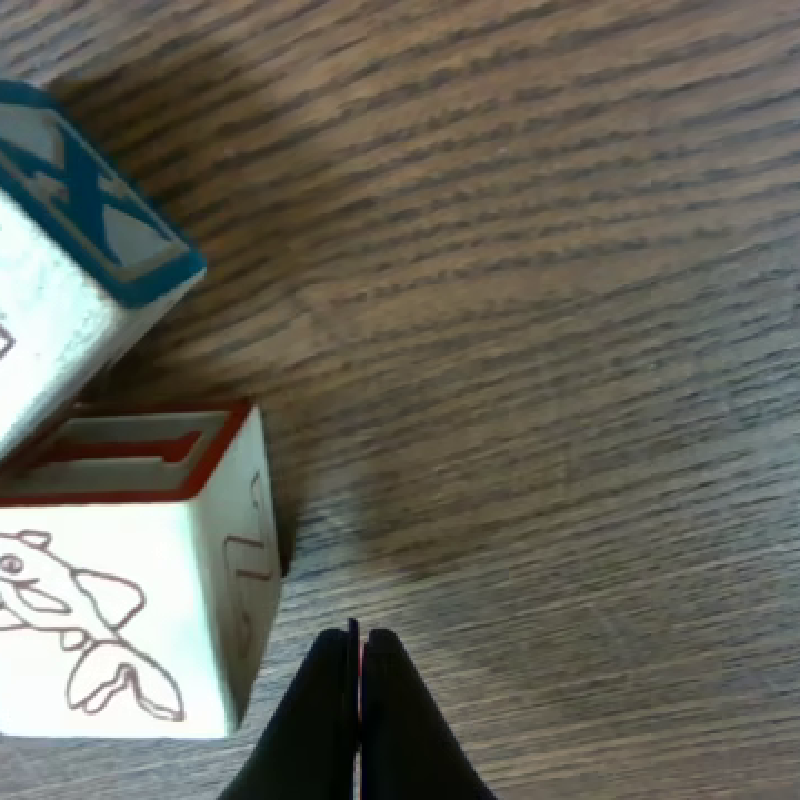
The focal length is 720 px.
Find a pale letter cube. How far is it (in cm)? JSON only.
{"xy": [107, 547], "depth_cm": 7.4}
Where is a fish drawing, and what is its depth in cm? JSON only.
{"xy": [67, 601], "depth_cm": 7.6}
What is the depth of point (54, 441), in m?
0.09
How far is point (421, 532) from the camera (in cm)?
10.4
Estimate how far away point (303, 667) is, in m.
0.08
